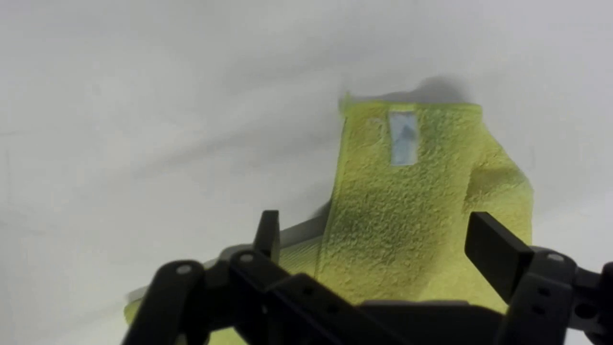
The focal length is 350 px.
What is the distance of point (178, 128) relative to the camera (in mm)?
235

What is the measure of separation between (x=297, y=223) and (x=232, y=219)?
0.048m

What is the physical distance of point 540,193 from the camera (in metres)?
0.283

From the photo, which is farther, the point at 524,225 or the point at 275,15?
the point at 524,225

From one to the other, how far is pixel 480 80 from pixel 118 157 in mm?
258

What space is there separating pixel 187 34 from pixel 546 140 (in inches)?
10.73

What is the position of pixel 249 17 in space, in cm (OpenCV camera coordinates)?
(-3.7, -10.0, 22.4)

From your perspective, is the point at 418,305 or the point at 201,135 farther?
the point at 201,135

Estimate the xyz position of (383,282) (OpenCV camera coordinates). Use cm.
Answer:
(5.5, 7.8, 25.2)

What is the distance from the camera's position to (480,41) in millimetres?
247

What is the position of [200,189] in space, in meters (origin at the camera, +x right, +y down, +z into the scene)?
(-0.075, 0.011, 0.247)

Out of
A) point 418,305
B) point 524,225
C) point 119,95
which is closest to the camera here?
point 418,305

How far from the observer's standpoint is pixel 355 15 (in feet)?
0.760

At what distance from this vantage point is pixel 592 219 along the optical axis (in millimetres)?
295

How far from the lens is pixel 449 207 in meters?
0.246

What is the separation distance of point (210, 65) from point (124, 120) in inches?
2.60

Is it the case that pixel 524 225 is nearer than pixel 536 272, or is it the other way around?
pixel 536 272

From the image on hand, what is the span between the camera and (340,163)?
24.9 cm

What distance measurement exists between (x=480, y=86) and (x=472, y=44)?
31 mm

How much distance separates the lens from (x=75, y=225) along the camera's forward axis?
241 mm

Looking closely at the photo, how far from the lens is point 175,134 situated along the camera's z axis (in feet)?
0.775

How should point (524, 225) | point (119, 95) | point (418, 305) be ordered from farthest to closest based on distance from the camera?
point (524, 225) > point (119, 95) > point (418, 305)

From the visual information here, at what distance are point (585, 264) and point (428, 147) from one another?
7.64 inches
